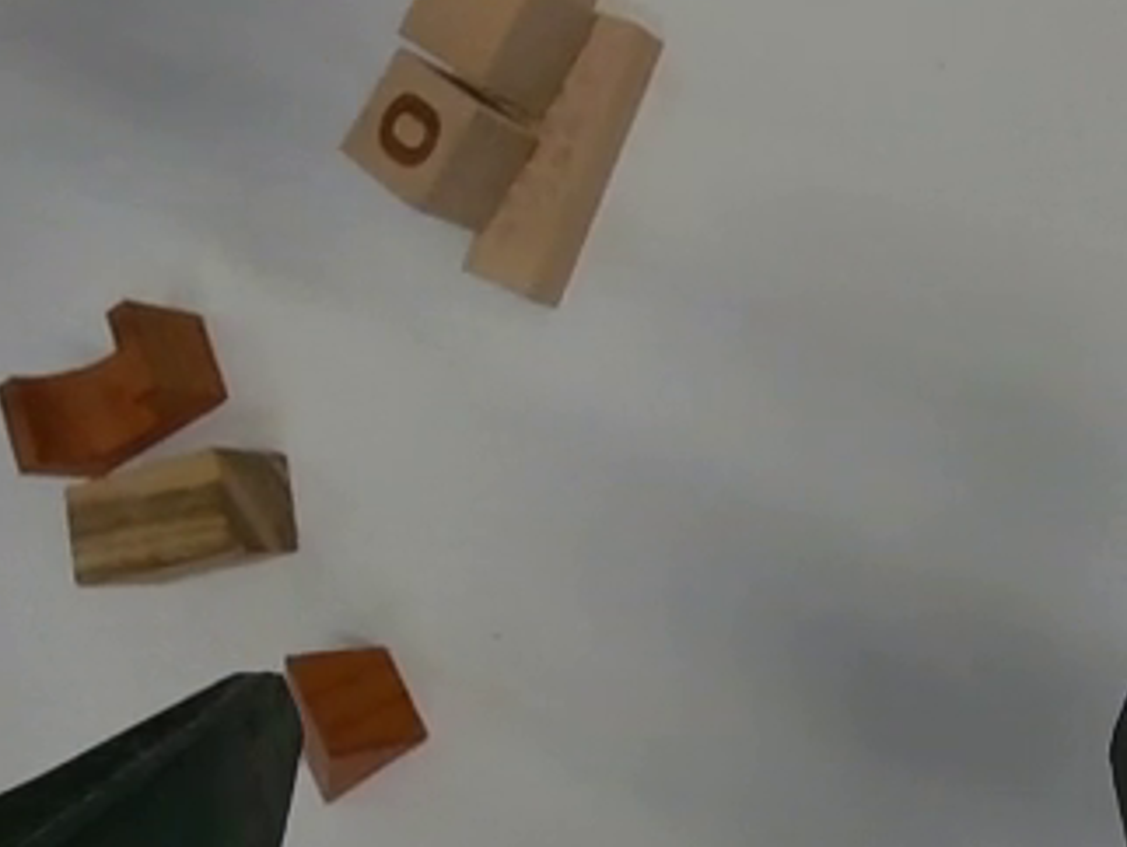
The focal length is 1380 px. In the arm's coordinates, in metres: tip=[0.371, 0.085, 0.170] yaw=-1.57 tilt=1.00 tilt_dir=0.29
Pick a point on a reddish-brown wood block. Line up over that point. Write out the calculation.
Reddish-brown wood block: at (82, 421)
Going straight down, the gripper lands at: (1027, 679)
Gap right in the image ≈ -0.277 m
Gap up in the image ≈ 0.076 m
Image right, in the arm's axes = (cos(yaw), sin(yaw)) = (cos(-1.57), sin(-1.57)) = (0.001, -1.000)
Image up, in the arm's axes = (-sin(yaw), cos(yaw)) = (1.000, 0.001)
Move = gap right × image right + gap up × image up = -0.277 × (0.001, -1.000) + 0.076 × (1.000, 0.001) = (0.076, 0.277) m
Target = tip + move = (0.371, 0.085) + (0.076, 0.277) = (0.447, 0.362) m
Distance to move = √(0.076² + 0.277²) = 0.287 m
Lined up before the move (within 0.02 m)? 0.287 ≥ 0.02, so no
